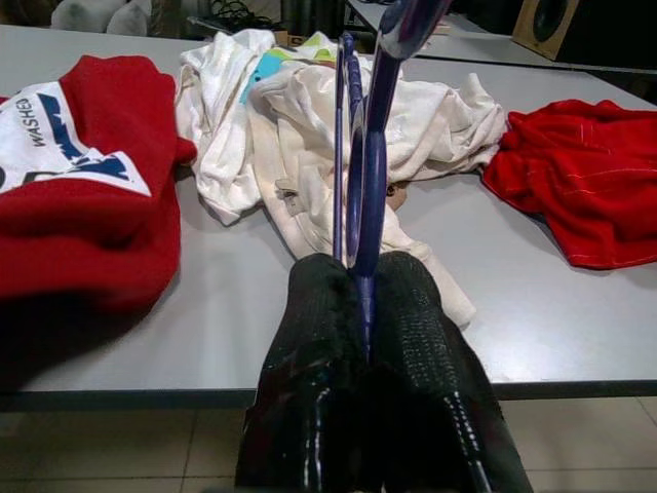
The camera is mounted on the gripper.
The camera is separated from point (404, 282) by 77 mm.
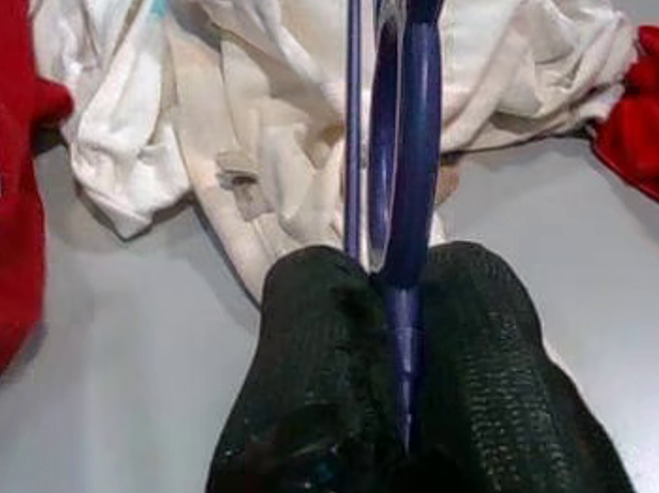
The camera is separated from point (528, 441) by 61 mm.
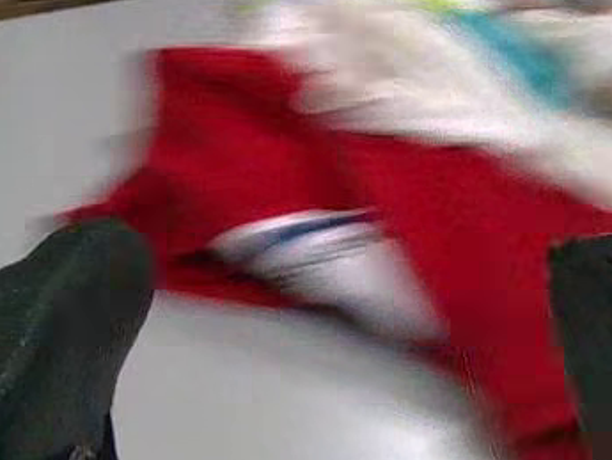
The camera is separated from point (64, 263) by 81 mm.
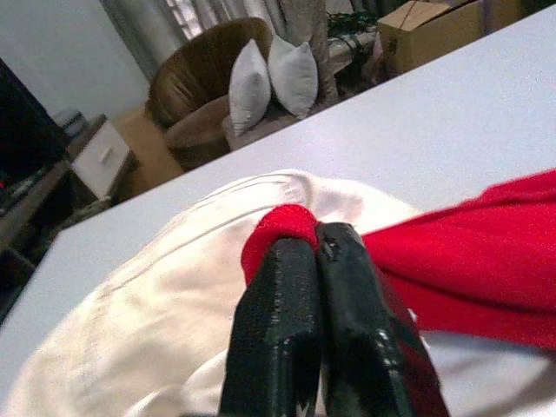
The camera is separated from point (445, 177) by 348 mm.
